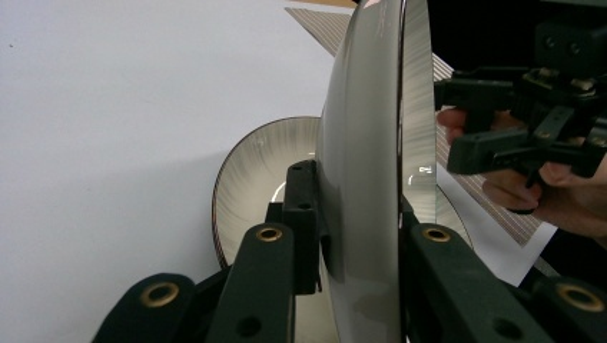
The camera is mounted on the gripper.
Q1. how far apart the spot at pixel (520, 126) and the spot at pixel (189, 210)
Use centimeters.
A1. 24 centimeters

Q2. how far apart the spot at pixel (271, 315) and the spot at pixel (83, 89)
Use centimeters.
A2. 26 centimeters

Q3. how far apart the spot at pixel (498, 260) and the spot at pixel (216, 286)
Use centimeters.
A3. 30 centimeters

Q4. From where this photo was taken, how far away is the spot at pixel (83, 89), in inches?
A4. 9 inches

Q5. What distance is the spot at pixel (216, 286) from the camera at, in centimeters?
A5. 7 centimeters

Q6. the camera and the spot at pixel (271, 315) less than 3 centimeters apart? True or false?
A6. false

